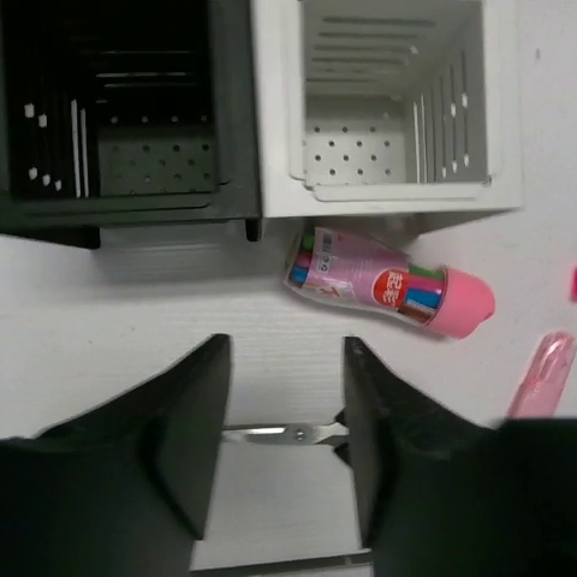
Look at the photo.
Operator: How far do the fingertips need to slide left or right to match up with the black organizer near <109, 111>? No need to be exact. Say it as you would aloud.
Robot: Left by four inches.
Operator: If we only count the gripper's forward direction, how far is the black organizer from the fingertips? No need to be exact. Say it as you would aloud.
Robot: Seven inches.
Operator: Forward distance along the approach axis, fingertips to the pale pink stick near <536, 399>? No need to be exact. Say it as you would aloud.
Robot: Three inches.
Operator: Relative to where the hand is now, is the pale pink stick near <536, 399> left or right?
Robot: Right.
